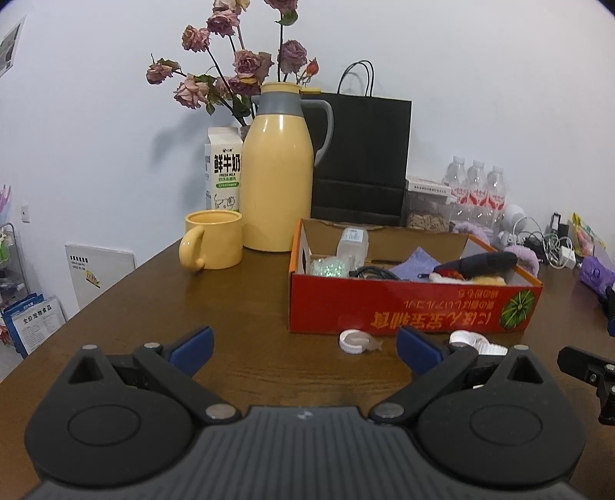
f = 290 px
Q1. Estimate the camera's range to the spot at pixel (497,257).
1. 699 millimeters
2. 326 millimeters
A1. 2. 326 millimeters

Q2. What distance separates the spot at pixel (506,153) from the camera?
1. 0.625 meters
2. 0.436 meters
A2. 1. 0.625 meters

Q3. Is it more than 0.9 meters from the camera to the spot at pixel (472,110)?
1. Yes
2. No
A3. 2. No

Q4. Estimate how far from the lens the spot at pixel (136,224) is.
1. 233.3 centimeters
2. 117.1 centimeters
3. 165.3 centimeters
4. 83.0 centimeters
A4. 4. 83.0 centimeters

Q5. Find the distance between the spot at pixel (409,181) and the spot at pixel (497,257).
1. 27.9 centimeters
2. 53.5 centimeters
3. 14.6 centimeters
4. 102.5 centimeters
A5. 1. 27.9 centimeters

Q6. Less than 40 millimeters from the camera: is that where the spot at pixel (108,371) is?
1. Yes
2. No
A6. 2. No

